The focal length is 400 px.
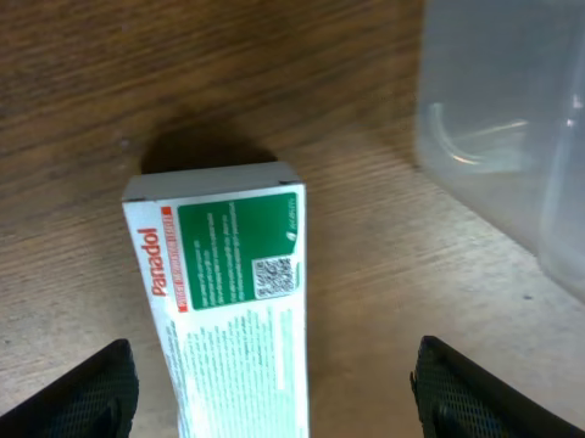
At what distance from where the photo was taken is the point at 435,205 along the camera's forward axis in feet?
0.504

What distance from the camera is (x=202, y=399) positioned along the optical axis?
0.434 feet

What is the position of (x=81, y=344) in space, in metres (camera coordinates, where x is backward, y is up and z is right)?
(-0.152, -0.050, -0.083)

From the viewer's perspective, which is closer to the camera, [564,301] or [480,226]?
[480,226]

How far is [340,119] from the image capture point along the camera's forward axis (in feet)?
0.440

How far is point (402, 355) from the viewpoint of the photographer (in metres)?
0.182

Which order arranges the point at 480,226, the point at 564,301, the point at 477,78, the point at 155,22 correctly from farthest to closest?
1. the point at 564,301
2. the point at 480,226
3. the point at 477,78
4. the point at 155,22

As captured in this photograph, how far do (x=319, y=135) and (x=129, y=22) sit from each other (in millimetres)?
67

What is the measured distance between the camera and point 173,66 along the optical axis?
0.391 feet

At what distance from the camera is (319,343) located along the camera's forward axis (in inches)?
6.73

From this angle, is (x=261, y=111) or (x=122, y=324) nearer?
(x=261, y=111)

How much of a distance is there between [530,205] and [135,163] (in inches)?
5.95

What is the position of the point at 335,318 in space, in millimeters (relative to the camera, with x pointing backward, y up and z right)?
(-167, -42, 18)

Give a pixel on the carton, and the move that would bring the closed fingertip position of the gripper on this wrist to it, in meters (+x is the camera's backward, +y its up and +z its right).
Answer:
[272,402], offset (-0.045, -0.031, -0.003)

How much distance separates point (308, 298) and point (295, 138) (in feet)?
0.215

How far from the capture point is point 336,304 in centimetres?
16.4

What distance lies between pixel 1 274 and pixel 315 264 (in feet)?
0.371

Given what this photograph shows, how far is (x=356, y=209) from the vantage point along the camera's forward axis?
149mm
